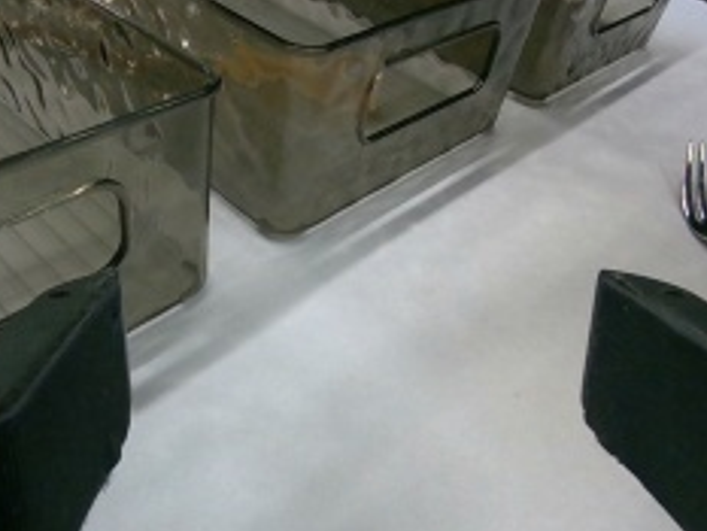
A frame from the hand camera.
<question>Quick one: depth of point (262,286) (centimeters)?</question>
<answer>~22.7cm</answer>
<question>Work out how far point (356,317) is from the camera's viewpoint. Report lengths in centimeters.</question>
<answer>~22.4cm</answer>
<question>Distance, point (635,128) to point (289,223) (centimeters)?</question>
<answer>~21.5cm</answer>
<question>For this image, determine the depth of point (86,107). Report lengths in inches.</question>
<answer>~8.9in</answer>
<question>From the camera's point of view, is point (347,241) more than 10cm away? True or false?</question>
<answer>true</answer>
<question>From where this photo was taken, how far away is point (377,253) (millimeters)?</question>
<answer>~250mm</answer>
